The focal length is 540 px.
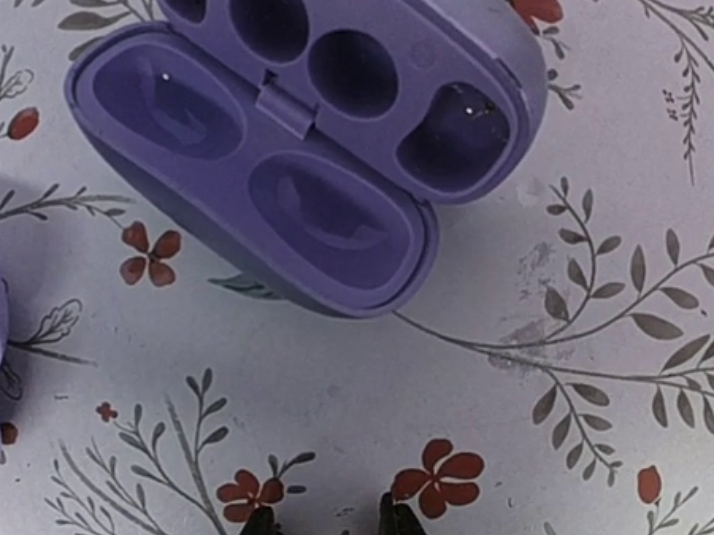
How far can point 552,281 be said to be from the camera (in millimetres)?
96

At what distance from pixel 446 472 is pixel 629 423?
3.9cm

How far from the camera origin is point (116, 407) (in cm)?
9.3

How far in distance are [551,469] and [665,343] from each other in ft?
0.113

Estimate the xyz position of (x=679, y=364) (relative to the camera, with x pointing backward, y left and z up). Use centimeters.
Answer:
(-9.8, -6.8, -2.0)

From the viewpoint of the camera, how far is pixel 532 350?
0.097m

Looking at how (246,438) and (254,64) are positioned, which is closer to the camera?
(254,64)

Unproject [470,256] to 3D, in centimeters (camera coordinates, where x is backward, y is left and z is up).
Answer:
(-9.5, -2.0, 0.2)

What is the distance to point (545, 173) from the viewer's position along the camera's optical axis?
95 mm

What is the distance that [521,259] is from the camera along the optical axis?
3.77 inches

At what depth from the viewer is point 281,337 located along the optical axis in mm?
94

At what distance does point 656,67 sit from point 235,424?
110 mm

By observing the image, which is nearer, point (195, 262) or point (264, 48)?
point (264, 48)

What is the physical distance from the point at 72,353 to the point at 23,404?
17 millimetres

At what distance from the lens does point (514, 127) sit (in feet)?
0.209

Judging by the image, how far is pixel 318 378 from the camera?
95 millimetres

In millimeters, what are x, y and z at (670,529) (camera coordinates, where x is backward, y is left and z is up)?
(-100, -73, -60)

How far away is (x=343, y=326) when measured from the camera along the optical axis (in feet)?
0.311

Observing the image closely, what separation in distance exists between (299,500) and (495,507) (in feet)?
0.126

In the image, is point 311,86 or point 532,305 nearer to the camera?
point 311,86
